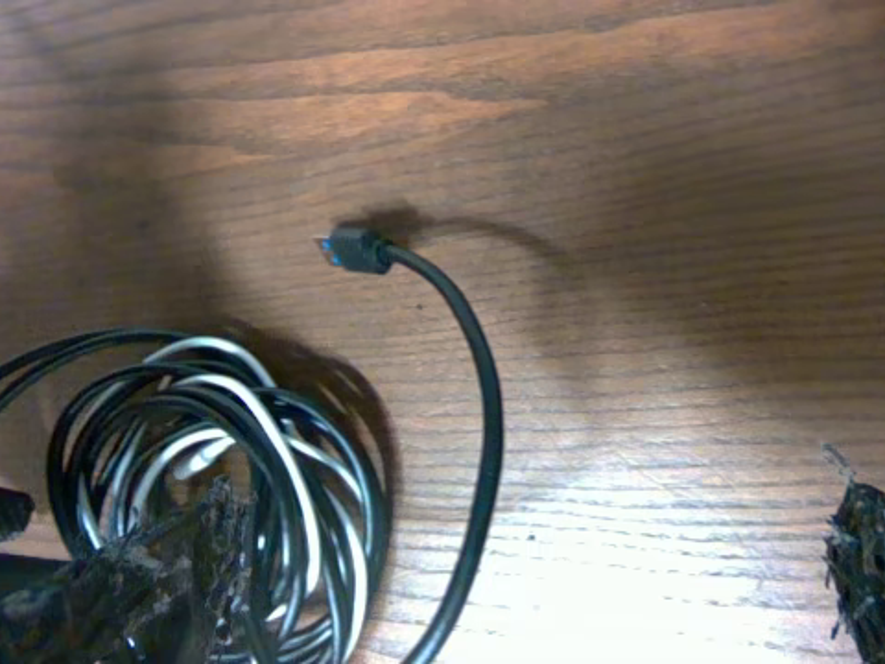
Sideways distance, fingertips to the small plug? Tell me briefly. 54 mm left, more or less.
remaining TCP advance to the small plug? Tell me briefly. About 112 mm, forward only.
